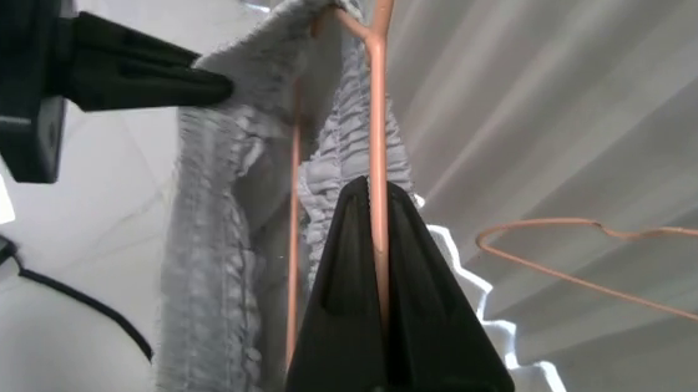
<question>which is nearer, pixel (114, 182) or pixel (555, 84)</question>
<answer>pixel (555, 84)</answer>
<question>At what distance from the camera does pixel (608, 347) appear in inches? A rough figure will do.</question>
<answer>42</answer>
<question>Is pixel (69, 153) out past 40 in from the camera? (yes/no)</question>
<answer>yes</answer>
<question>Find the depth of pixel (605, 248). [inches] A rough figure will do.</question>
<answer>39</answer>
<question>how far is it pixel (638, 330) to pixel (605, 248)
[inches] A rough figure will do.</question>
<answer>9</answer>
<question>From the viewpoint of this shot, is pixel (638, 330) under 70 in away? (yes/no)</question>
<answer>yes</answer>
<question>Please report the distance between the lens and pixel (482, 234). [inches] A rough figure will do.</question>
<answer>49</answer>
